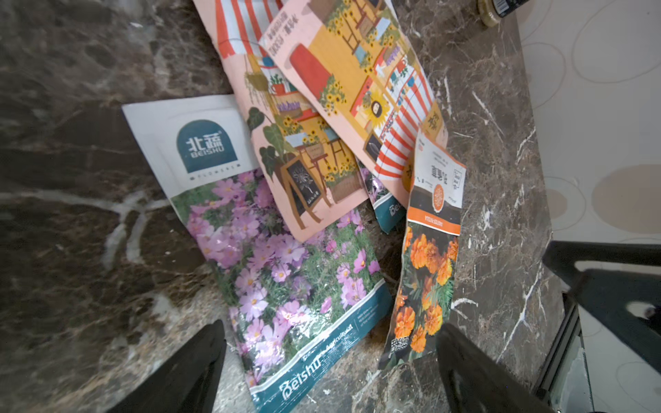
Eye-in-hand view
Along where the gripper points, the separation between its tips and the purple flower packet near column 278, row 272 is 4 centimeters.
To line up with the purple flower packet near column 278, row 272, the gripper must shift left.
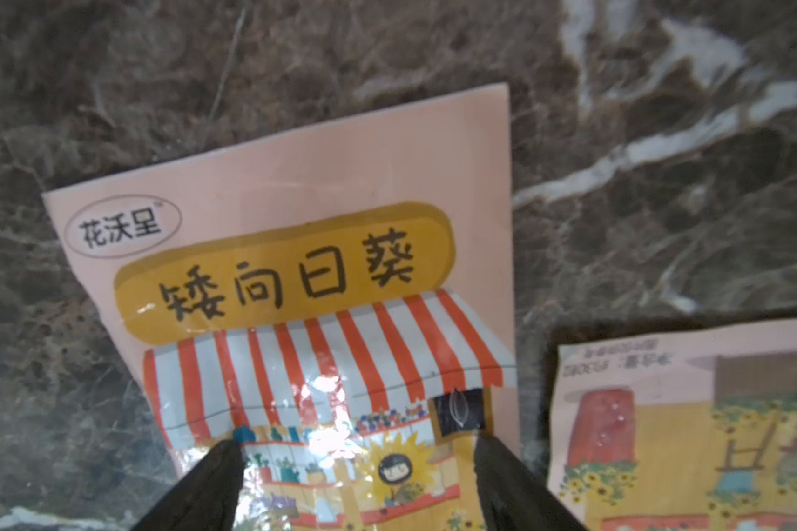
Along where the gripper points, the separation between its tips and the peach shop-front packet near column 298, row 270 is 1 centimeter.
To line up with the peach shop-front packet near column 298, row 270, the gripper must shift left.
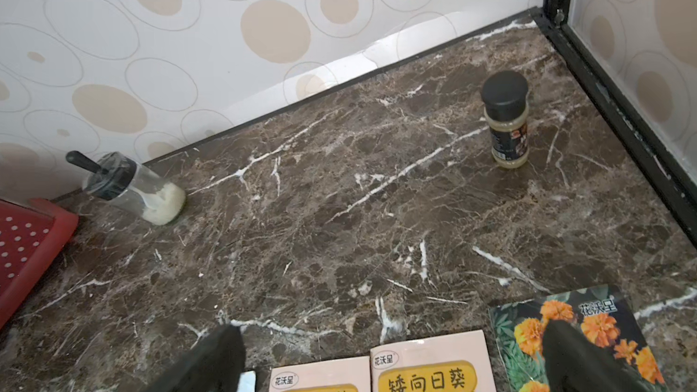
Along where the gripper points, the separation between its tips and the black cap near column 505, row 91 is 22 centimeters.
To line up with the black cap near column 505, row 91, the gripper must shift right.
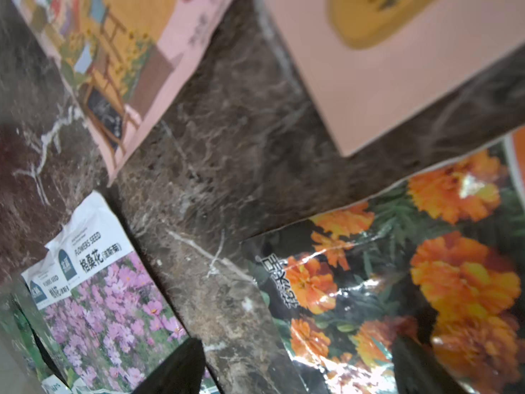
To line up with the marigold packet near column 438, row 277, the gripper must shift right.
